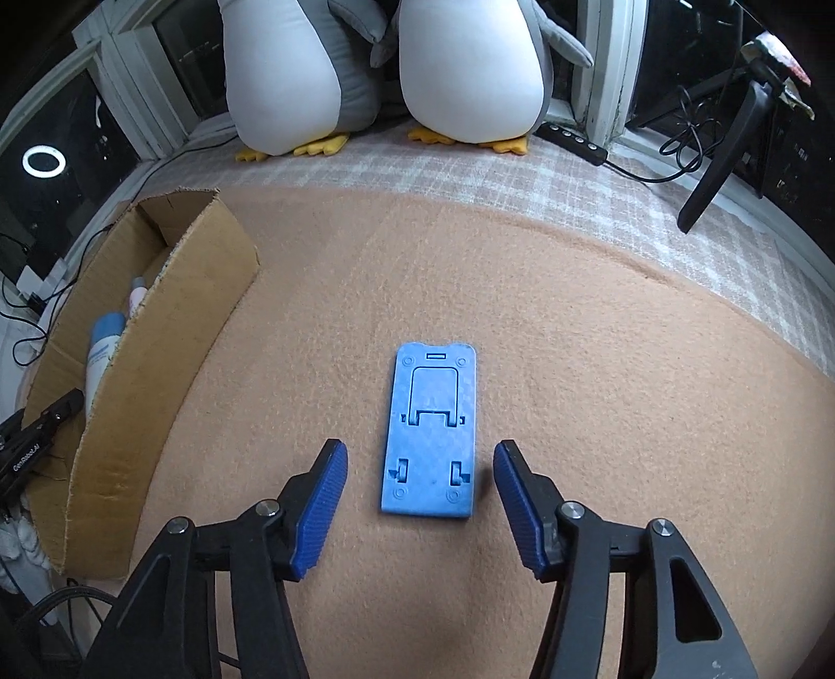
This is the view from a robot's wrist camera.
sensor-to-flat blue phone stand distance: 5 inches
